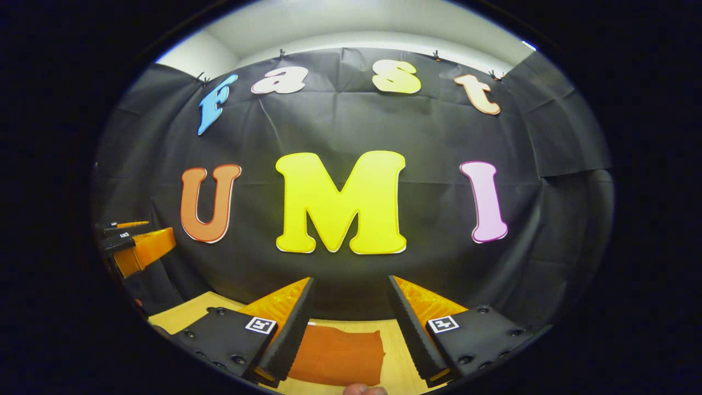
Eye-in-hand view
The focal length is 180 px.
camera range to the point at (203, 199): 426 mm
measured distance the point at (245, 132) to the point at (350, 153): 387 mm
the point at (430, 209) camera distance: 450 mm
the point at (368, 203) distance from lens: 451 mm
